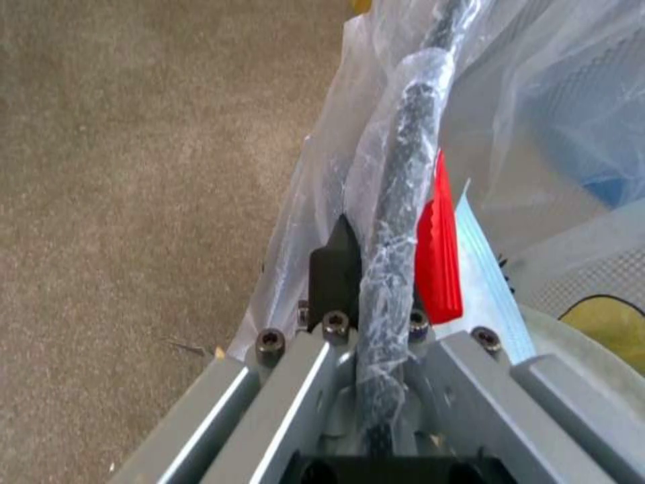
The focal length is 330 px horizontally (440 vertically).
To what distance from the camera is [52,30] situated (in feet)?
1.46

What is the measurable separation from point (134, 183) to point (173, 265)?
0.10 m

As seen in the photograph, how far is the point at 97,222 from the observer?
15.25 inches

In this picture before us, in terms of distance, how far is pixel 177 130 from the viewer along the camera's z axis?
0.46 metres

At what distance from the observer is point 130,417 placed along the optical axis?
339mm

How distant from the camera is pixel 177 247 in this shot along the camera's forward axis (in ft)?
1.35

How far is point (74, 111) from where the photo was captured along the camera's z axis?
1.379 ft

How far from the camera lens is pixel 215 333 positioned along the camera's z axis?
395mm

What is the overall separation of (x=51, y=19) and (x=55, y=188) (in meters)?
0.21

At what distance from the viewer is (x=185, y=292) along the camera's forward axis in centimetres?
39.7

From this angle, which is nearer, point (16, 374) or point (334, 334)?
point (334, 334)

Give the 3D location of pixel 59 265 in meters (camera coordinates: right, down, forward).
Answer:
(-0.290, 0.018, 0.359)

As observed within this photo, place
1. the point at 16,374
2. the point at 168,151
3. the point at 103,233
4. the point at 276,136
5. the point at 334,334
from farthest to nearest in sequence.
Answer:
the point at 276,136, the point at 168,151, the point at 103,233, the point at 16,374, the point at 334,334

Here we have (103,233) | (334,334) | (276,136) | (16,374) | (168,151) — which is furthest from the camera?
(276,136)

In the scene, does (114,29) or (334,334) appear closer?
(334,334)

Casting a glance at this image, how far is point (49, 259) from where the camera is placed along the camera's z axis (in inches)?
14.09

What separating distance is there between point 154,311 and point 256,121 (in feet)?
0.87

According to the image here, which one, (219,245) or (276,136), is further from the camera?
(276,136)

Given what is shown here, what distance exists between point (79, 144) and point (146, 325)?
19.9cm

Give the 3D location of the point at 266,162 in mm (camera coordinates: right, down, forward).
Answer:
(-83, -94, 499)

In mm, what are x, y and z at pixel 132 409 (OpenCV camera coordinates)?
(-199, 130, 341)

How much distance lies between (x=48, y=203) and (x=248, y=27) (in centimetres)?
37.4

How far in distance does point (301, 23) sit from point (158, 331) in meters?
0.49
